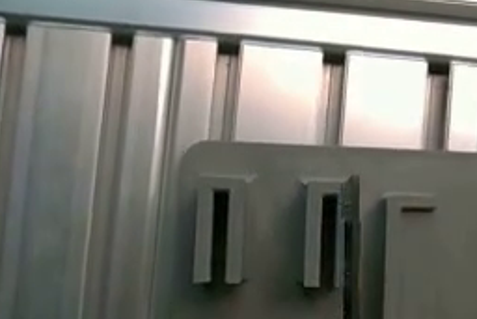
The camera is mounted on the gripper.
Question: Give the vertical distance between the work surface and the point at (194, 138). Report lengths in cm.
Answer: It's 0.0cm up.

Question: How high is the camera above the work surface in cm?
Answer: It's 27.2cm up.

